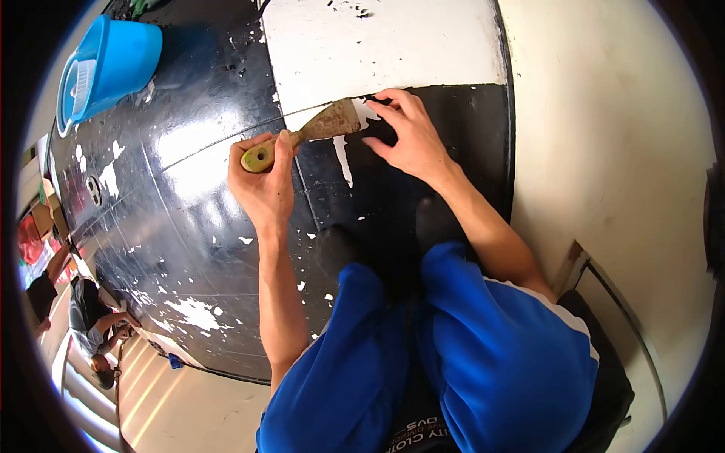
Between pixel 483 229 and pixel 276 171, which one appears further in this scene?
pixel 483 229

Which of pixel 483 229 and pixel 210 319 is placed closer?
pixel 483 229

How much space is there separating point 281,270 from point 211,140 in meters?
0.306

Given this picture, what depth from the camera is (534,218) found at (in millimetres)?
331

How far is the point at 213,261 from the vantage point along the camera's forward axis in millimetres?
511

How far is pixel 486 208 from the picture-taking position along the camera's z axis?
0.310 metres

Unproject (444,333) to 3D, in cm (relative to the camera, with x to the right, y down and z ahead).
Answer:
(7.7, 11.7, 21.4)

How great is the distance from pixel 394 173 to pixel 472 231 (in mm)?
167

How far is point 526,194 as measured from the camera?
0.348 meters

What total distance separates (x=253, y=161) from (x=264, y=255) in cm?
11.5

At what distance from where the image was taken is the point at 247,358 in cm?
84.3

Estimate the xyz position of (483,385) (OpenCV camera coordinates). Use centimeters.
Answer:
(8.0, 11.6, 11.9)

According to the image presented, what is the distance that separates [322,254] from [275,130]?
258 mm

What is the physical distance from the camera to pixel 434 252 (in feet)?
1.359

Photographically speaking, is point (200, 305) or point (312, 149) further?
point (200, 305)

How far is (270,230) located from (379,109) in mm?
224

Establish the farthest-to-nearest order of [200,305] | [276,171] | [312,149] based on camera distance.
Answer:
[200,305]
[312,149]
[276,171]

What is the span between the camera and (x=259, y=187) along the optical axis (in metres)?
0.235

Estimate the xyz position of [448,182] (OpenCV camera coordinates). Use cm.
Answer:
(10.8, -5.5, 30.2)

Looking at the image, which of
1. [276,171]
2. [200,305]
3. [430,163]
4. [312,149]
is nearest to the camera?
[276,171]

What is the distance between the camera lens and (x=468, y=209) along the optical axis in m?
0.306

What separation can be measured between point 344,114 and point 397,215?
0.689 feet

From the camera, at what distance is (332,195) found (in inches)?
16.54
